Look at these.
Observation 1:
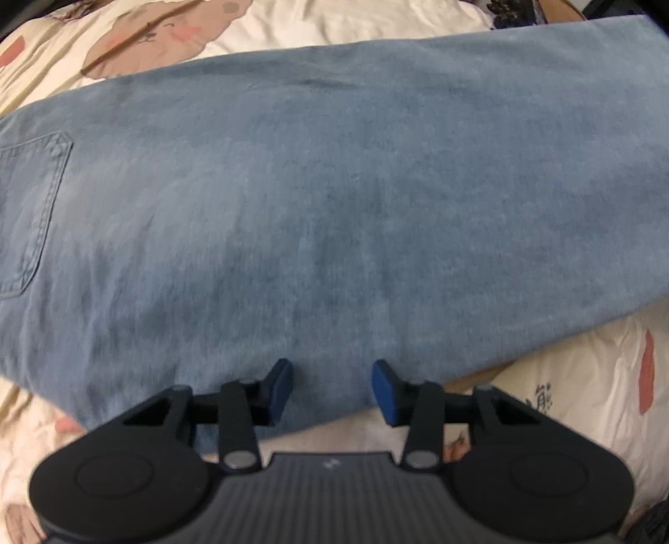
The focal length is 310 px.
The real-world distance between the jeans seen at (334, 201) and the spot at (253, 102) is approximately 4.2 in.
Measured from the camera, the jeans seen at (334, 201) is 6.9 in away.
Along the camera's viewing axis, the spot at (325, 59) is 8.1 in out.
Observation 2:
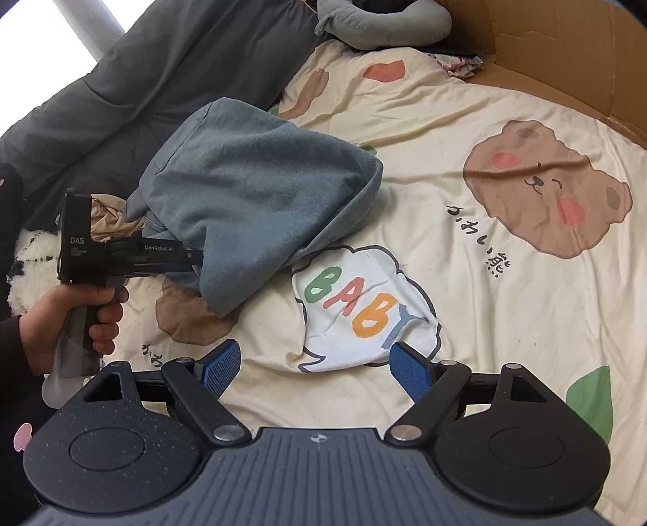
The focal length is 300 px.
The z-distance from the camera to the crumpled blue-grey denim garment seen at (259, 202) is 13.5 in.
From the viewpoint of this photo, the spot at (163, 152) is 15.2 in away.
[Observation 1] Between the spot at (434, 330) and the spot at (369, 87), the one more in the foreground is the spot at (434, 330).
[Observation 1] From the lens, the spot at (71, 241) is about 6.2 in away.
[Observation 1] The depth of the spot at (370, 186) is 7.1 in.
